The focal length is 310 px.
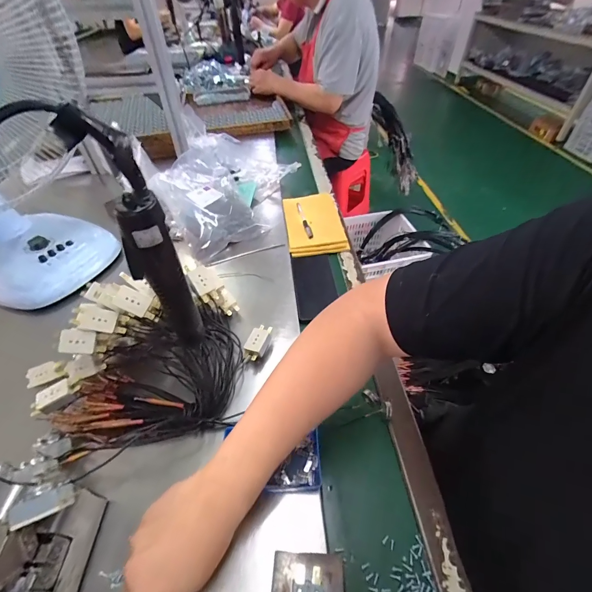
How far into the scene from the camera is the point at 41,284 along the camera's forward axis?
564 millimetres

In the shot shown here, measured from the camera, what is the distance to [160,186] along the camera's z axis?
69.1 centimetres

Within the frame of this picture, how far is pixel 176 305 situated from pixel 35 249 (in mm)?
453

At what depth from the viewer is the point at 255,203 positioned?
0.789 m

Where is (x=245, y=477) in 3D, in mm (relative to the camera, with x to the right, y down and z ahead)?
(-46, 164, 285)

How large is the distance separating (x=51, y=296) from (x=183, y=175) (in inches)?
13.98

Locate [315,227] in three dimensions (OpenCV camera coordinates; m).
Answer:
(0.045, -0.156, 0.720)

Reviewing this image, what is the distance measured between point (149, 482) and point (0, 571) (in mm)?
161

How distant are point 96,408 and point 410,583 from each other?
0.405m

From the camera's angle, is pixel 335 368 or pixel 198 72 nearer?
pixel 335 368

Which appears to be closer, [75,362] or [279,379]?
[279,379]

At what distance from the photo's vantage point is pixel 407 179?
2288mm

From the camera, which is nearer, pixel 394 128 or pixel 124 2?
pixel 124 2

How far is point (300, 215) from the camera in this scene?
754 mm

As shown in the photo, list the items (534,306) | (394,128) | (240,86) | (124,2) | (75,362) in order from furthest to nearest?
(394,128), (240,86), (124,2), (75,362), (534,306)

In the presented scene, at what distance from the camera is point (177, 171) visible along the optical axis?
0.692 meters

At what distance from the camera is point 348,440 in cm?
41.8

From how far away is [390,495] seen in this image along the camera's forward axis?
1.218 feet

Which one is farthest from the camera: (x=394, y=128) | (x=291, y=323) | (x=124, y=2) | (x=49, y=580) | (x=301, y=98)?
(x=394, y=128)

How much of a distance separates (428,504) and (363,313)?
23.9 centimetres

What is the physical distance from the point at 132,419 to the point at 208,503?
0.563 ft

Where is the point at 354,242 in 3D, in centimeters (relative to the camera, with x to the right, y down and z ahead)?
(32.2, -29.1, 172.6)

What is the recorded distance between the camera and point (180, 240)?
2.285 ft
